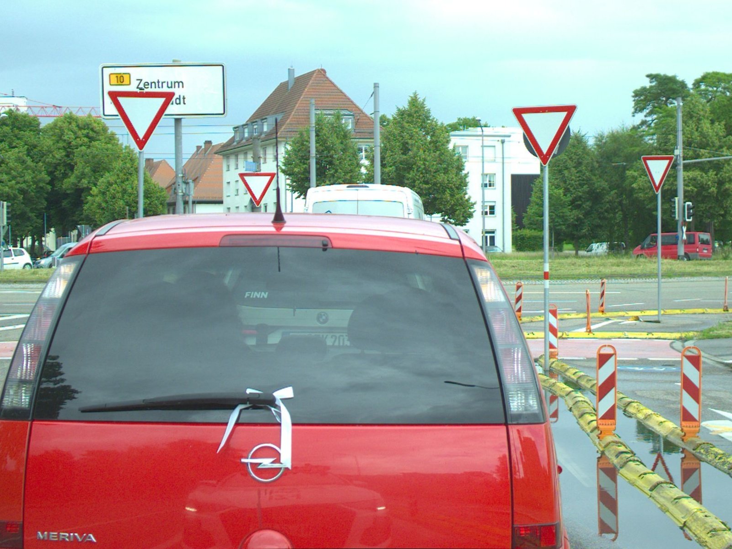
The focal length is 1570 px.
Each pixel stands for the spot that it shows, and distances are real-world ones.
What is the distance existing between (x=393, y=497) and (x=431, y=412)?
23cm

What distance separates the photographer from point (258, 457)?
12.9 ft

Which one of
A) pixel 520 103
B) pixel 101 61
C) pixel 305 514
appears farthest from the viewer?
pixel 101 61

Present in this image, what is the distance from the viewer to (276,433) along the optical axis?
13.2 ft

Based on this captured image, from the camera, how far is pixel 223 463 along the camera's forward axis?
3.92m

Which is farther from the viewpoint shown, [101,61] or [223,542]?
[101,61]

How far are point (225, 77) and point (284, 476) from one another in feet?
64.7

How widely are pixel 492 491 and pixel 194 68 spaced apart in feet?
64.8

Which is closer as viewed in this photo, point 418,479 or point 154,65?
point 418,479

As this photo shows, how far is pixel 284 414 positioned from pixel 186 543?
40 cm

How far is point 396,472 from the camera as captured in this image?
3.94 metres

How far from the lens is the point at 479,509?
396 cm

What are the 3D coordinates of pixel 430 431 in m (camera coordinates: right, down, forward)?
(0.17, 0.41, 4.13)

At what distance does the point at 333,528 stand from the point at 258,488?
0.22 m

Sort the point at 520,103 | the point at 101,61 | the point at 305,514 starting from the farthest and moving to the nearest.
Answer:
the point at 101,61
the point at 520,103
the point at 305,514

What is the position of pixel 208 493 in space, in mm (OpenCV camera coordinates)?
(-389, 539, 3883)

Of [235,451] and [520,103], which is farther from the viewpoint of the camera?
[520,103]

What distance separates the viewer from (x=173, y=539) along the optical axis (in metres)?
3.92

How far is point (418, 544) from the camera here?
12.9ft

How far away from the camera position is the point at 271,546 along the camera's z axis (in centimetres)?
391

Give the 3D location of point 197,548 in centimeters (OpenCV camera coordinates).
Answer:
(-42, 68, 393)

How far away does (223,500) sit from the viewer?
3903mm

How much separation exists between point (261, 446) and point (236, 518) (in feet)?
0.61
